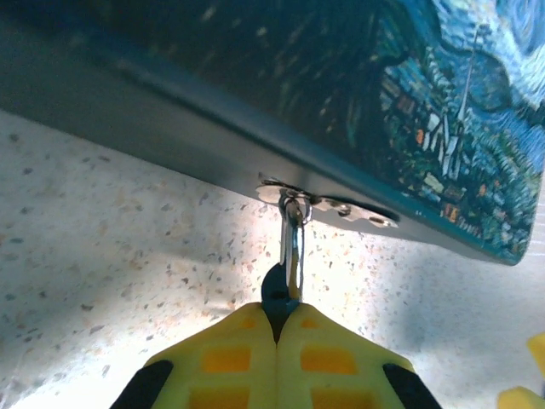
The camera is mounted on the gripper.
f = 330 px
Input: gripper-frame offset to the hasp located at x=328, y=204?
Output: Right 0.013 meters; up 0.034 meters; forward 0.009 meters.
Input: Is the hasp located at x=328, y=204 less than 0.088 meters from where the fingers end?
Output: Yes.
